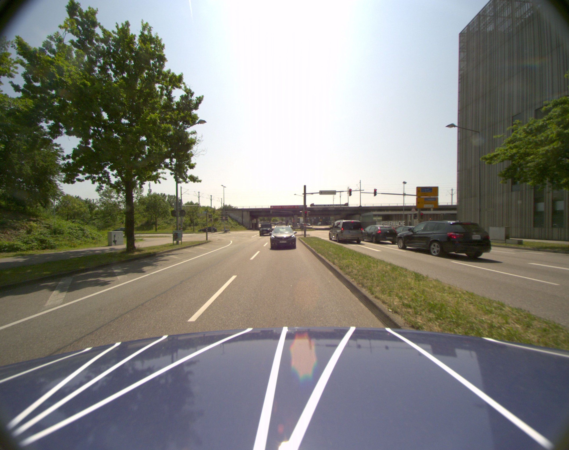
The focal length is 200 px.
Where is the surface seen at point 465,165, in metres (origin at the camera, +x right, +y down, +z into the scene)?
(23.59, -8.03, 26.18)

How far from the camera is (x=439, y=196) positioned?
83.8 feet

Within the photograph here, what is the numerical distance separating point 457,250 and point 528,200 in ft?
66.9

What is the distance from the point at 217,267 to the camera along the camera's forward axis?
8.30m

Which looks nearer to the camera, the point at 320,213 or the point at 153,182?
the point at 153,182

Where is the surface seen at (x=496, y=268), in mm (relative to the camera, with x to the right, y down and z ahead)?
(7734, 1499, 7314)

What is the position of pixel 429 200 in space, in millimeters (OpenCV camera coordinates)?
(17224, -3194, 23868)

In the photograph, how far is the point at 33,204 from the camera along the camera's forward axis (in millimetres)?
16177

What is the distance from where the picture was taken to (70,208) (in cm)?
3264

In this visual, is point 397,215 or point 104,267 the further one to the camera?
point 397,215

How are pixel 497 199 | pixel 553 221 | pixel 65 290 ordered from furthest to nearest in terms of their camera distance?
1. pixel 497 199
2. pixel 553 221
3. pixel 65 290

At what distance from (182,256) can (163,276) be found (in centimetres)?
533

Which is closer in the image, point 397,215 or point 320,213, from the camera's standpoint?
point 397,215

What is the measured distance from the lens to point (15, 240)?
1280 centimetres

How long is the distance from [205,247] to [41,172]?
14429 mm

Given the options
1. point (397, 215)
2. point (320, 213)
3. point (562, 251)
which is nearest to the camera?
point (562, 251)

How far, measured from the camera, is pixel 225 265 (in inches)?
342

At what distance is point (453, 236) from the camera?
8.37m

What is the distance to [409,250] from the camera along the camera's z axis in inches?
486

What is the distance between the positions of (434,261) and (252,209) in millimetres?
61309

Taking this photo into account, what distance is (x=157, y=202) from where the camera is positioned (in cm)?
5219

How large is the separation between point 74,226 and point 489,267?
92.8ft

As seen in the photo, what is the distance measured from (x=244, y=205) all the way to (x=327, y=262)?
62301 mm
